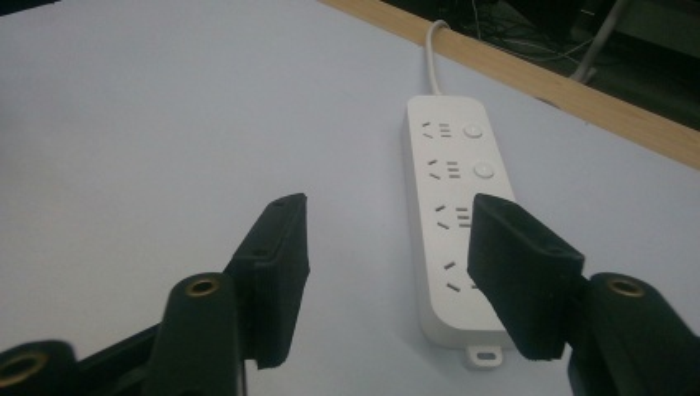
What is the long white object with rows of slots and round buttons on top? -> It is a power strip with several sockets.
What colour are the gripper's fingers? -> Black
Of the strip located at [454, 205] and the spot at pixel [213, 63], which is a longer way from the camera? -> spot at pixel [213, 63]
Which sits in front relative to the camera, the spot at pixel [395, 315] or the spot at pixel [207, 48]? -> spot at pixel [395, 315]
Pick the nearer of the spot at pixel [20, 220] and the spot at pixel [687, 187]. -> spot at pixel [20, 220]
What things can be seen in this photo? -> Power strip with cord, table with wooden edge, gripper fingers, background cables
